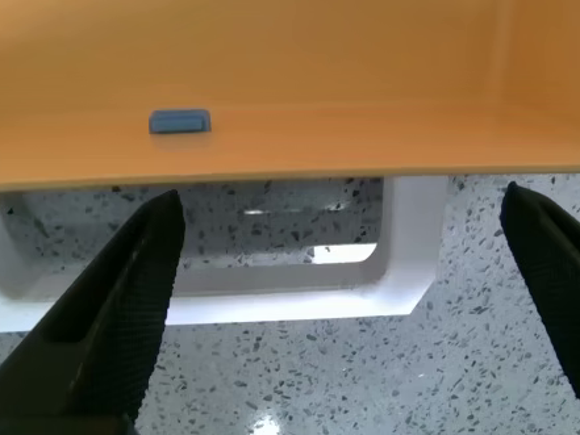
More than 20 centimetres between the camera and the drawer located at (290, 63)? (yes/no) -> No.
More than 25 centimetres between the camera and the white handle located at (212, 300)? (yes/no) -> No.
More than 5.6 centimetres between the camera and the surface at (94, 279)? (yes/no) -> Yes.
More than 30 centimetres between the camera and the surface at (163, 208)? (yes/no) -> No.
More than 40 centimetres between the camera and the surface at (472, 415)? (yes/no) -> No.
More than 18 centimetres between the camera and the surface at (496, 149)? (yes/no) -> No.
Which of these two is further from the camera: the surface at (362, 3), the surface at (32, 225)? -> The surface at (32, 225).
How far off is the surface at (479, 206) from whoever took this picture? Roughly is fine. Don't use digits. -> Fifteen centimetres.
